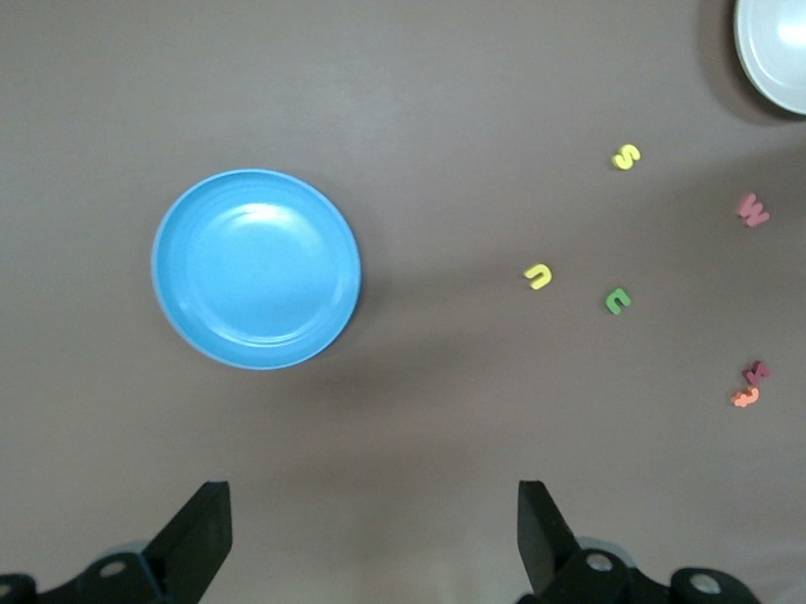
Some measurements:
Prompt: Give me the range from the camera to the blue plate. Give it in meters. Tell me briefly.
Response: Close to 0.492 m.

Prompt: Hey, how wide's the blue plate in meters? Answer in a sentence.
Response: It's about 0.197 m across.

